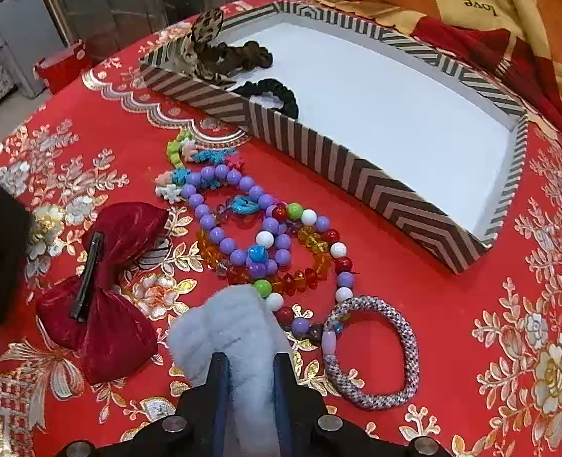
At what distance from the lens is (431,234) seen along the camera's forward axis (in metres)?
0.17

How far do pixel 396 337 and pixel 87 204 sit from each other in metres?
0.23

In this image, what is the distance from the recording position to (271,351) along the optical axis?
0.12m

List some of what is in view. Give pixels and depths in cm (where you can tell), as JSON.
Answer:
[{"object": "leopard scrunchie", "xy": [203, 45], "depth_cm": 27.6}, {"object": "black scrunchie", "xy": [274, 93], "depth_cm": 25.1}, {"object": "red velvet bow clip", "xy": [105, 291], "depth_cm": 15.5}, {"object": "fluffy white scrunchie", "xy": [236, 345], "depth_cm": 11.7}, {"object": "woven bangle", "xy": [373, 355]}, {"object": "striped box", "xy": [343, 156], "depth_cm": 18.3}]

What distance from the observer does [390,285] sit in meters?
0.17

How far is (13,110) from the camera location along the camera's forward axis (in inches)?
73.67

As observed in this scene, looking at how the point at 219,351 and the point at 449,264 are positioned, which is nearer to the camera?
the point at 219,351

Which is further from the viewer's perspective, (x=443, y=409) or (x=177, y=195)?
(x=177, y=195)

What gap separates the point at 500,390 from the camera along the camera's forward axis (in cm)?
13.9

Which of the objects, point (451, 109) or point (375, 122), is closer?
point (375, 122)

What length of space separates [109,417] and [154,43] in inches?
16.52

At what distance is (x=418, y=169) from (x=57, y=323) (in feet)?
0.87

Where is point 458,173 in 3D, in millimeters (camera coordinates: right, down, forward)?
(144, -50, 224)

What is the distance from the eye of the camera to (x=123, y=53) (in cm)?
32.5

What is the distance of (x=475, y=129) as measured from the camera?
0.26 metres

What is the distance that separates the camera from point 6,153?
0.25 metres

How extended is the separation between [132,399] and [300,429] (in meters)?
0.11

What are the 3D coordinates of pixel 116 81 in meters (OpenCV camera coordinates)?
(-0.183, -0.183, 0.305)
